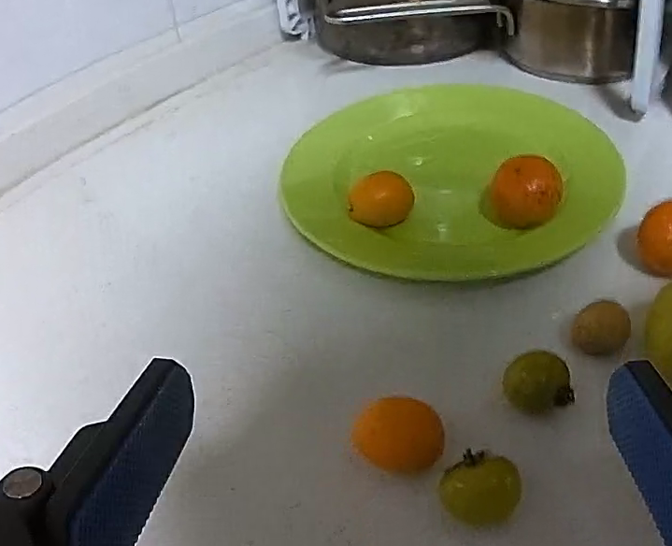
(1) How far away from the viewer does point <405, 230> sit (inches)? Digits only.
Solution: 13.1
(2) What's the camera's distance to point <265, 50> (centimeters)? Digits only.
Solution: 60.5
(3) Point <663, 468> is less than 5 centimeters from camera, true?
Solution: nope
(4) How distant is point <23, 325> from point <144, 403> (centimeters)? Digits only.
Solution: 27.7
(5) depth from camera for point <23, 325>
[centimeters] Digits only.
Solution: 32.1
